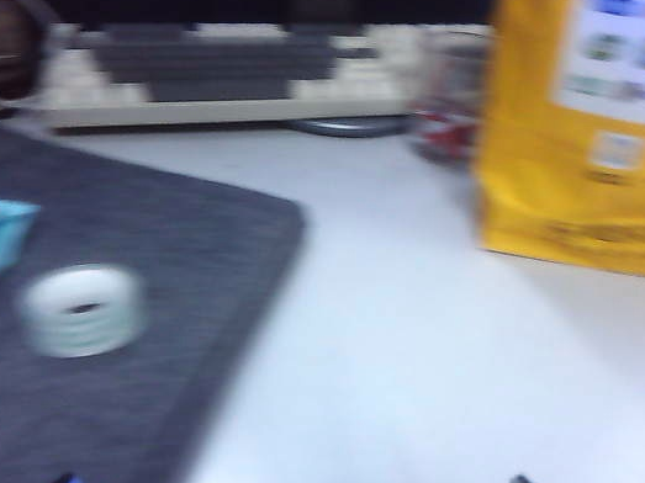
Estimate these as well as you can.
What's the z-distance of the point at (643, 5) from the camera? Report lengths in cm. around 26.3 cm
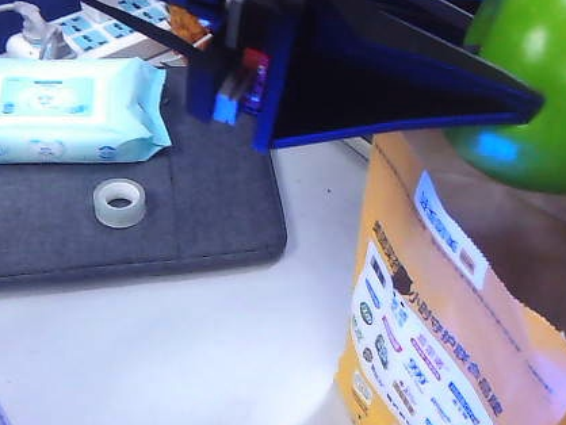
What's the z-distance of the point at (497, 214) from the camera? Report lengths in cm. around 34.4 cm
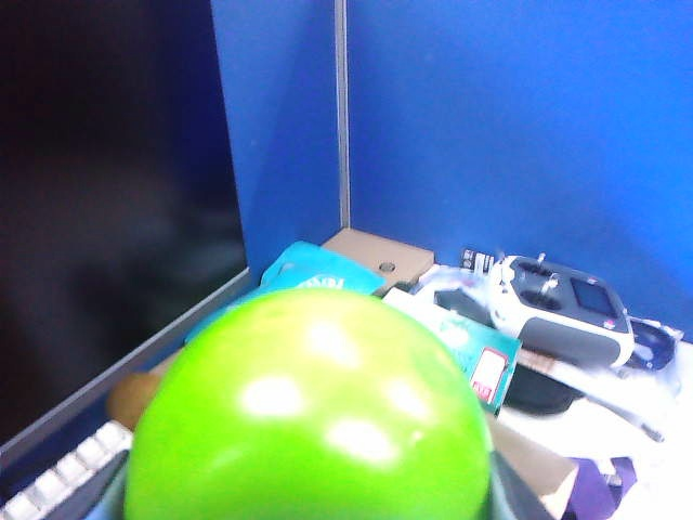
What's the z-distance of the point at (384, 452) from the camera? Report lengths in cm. around 7.4 cm
